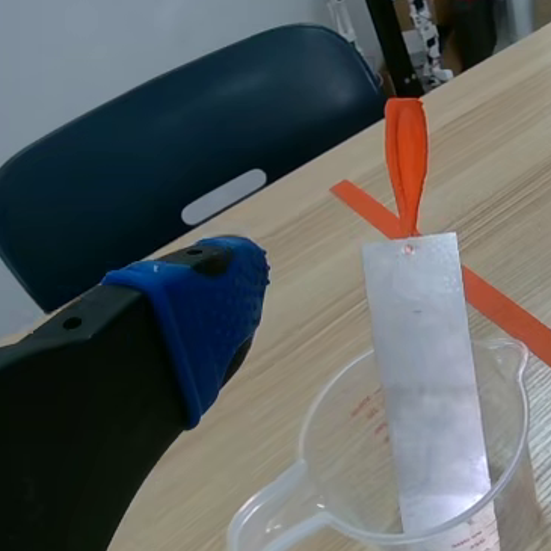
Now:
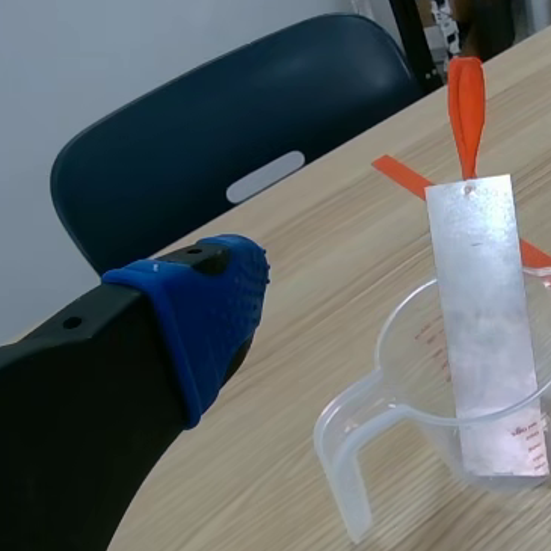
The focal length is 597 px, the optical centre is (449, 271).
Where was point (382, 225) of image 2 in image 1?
[336, 261]
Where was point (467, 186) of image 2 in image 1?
[407, 245]
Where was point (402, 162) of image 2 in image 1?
[362, 188]
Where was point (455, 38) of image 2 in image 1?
[435, 42]
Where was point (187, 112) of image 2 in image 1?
[137, 130]
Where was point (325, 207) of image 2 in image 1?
[277, 238]
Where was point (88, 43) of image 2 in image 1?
[44, 49]
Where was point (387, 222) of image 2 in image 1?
[341, 257]
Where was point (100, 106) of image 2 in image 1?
[58, 115]
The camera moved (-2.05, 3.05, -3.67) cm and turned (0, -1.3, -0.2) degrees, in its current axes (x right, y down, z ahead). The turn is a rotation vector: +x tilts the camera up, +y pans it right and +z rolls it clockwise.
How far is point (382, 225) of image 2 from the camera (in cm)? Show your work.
Same point in image 1: (336, 261)
Lens distortion: small
Corrected for the turn = (336, 261) rotated by (0, 1.3, 0.2) degrees = (350, 261)
Disparity in y = 261 - 225 = 36 px
Pixels from centre = 261 - 271 = -10 px
Depth = (focal length * move down - pixels from centre * move ahead) / disparity = (597 * 3.05 - (-10) * (-3.67)) / 36 = (1820.85 - 36.7) / 36 = 1784.15 / 36 = 49.6 cm
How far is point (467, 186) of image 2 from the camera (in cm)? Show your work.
Same point in image 1: (407, 245)
Lens distortion: small
Corrected for the turn = (407, 245) rotated by (0, 1.3, 0.2) degrees = (421, 245)
Disparity in y = 245 - 186 = 59 px
Pixels from centre = 245 - 271 = -26 px
Depth = (focal length * move down - pixels from centre * move ahead) / disparity = (597 * 3.05 - (-26) * (-3.67)) / 59 = (1820.85 - 95.42) / 59 = 1725.43 / 59 = 29.2 cm
